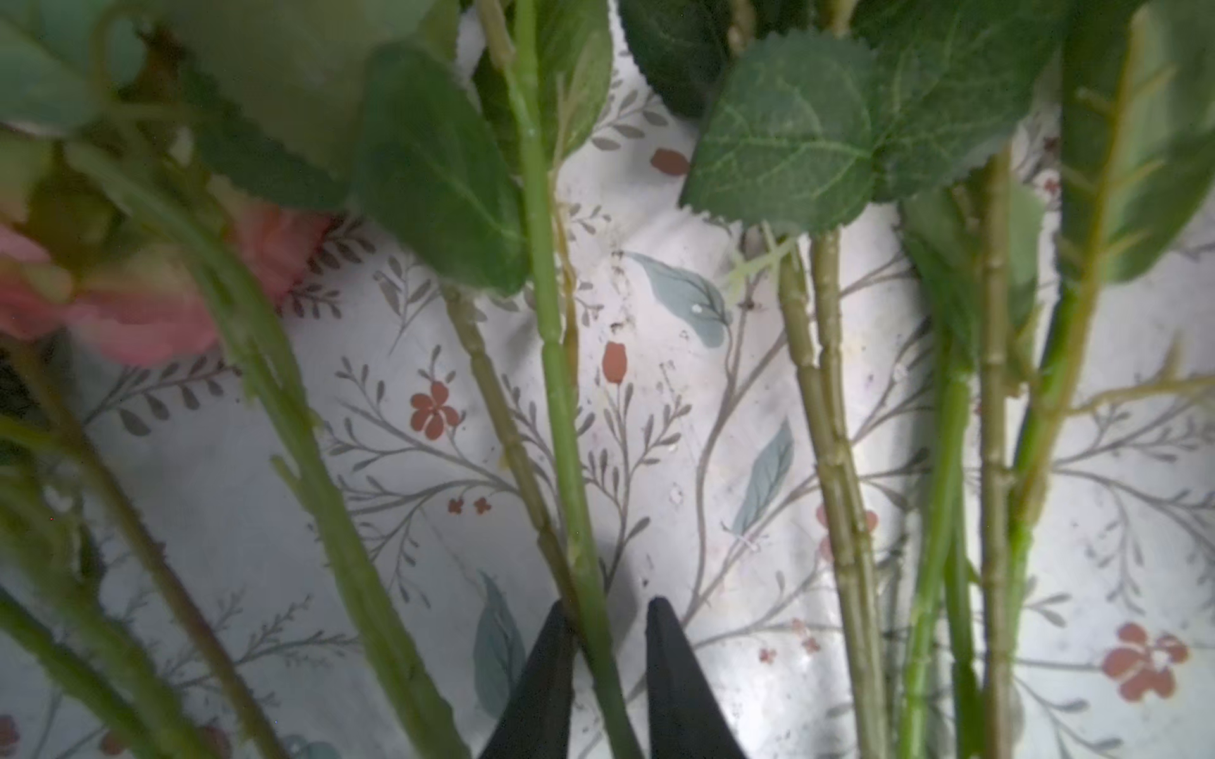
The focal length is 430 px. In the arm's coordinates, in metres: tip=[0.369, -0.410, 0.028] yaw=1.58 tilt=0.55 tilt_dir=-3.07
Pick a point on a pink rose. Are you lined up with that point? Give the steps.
Pink rose: pixel (133, 309)
Where the gripper would land: (604, 626)
Error right in the picture ≈ -0.095 m
Error up in the picture ≈ 0.064 m
Picture right, in the arm's axes = (cos(yaw), sin(yaw)) = (cos(1.58), sin(1.58)) = (-0.009, 1.000)
Picture up, in the arm's axes = (-sin(yaw), cos(yaw)) = (-1.000, -0.009)
Move = error right · picture right + error up · picture up = -0.095 · (-0.009, 1.000) + 0.064 · (-1.000, -0.009) = (-0.063, -0.096) m
Target = tip + move = (0.369, -0.410) + (-0.063, -0.096) = (0.306, -0.506) m
Distance to move = √((-0.063)² + (-0.096)²) = 0.115 m
Lined up (within 0.02 m)? 0.115 ≥ 0.02, so no
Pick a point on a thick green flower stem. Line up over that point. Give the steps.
Thick green flower stem: pixel (242, 312)
Where the gripper would land: (604, 626)
Error right in the picture ≈ -0.066 m
Error up in the picture ≈ 0.062 m
Picture right, in the arm's axes = (cos(yaw), sin(yaw)) = (cos(1.58), sin(1.58)) = (-0.009, 1.000)
Picture up, in the arm's axes = (-sin(yaw), cos(yaw)) = (-1.000, -0.009)
Move = error right · picture right + error up · picture up = -0.066 · (-0.009, 1.000) + 0.062 · (-1.000, -0.009) = (-0.061, -0.067) m
Target = tip + move = (0.369, -0.410) + (-0.061, -0.067) = (0.308, -0.477) m
Distance to move = √((-0.061)² + (-0.067)²) = 0.091 m
Already lined up (within 0.02 m)? 0.091 ≥ 0.02, so no
